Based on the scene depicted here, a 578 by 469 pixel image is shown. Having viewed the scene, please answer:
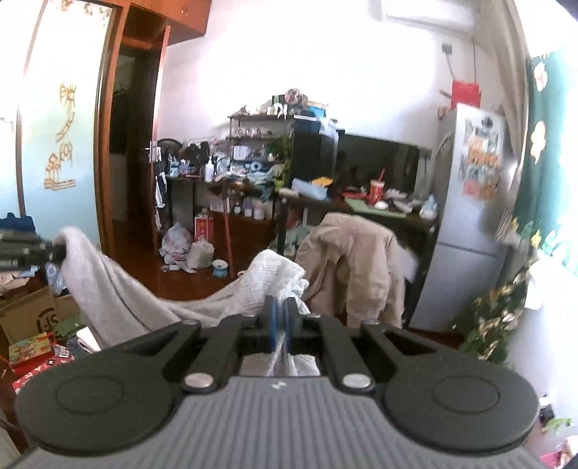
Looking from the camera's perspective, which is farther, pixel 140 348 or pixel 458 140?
pixel 458 140

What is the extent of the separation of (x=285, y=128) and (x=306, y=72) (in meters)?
0.521

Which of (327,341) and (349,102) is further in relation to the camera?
(349,102)

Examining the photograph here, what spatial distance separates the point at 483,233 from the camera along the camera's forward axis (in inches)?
47.62

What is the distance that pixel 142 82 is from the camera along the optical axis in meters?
2.359

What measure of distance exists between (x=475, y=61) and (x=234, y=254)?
2.579 m

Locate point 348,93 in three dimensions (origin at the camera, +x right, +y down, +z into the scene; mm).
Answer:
(540, -1111, 1795)

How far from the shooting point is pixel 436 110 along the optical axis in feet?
5.184

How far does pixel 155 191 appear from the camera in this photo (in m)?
2.103

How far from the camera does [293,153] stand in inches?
67.38

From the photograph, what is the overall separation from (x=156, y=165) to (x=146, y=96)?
3.297ft

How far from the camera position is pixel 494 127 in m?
1.012

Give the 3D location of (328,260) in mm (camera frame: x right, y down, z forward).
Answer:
(232, 104, 1220)

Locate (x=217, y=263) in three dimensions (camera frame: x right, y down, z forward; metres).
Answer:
(-0.501, 0.211, 2.139)

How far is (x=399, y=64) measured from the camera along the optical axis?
1583 millimetres

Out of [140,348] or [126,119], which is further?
[126,119]

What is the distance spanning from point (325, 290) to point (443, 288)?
786mm

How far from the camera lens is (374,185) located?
5.058 ft

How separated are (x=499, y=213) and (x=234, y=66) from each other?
7.816ft

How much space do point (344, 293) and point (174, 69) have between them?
274.4 centimetres

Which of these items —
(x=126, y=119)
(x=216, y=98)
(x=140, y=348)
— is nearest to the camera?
(x=140, y=348)

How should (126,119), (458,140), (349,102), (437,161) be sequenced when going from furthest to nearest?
(126,119)
(349,102)
(437,161)
(458,140)

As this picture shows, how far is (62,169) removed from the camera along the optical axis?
1.330 meters
